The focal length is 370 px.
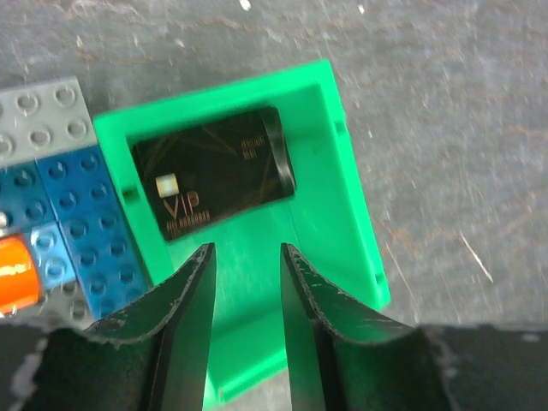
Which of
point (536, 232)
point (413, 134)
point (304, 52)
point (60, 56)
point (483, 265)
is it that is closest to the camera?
point (60, 56)

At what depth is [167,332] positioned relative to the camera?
0.07 metres

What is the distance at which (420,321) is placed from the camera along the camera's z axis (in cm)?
34.1

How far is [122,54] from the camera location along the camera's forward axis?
8.68 inches

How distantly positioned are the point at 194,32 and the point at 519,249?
37.7cm

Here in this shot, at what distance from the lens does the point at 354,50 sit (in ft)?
0.96

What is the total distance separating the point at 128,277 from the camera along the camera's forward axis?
0.662 feet

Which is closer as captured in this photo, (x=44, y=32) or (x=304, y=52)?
(x=44, y=32)

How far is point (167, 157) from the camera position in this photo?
19.9 cm

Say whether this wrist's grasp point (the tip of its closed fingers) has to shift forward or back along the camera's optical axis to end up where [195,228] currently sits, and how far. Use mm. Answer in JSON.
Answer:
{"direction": "forward", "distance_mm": 59}

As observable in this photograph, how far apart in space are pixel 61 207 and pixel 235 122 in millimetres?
104

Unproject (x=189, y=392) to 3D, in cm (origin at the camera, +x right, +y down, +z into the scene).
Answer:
(-1.9, 4.2, 8.3)

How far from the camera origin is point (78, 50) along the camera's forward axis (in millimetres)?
210

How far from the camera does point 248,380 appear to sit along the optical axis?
22.2cm

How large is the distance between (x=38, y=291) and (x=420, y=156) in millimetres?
299

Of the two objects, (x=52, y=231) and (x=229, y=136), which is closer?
(x=52, y=231)

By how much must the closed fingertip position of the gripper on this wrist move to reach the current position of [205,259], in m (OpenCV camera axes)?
(-0.012, -0.001, -0.026)

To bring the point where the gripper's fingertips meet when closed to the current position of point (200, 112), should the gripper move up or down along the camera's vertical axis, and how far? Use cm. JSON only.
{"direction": "up", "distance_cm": 6.1}

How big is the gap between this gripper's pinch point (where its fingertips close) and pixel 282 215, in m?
0.12

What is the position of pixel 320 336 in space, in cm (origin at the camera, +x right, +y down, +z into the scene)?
(0.8, 2.3, 6.6)

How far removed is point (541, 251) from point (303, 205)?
0.32m

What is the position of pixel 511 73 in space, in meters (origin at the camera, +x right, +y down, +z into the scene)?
(0.230, -0.129, 0.372)

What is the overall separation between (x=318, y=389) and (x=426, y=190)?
30.0cm

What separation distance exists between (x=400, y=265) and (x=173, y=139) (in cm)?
22.5

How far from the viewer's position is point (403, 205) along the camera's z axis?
12.73 inches

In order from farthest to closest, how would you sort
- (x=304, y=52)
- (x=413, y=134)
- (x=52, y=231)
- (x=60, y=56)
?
(x=413, y=134)
(x=304, y=52)
(x=60, y=56)
(x=52, y=231)
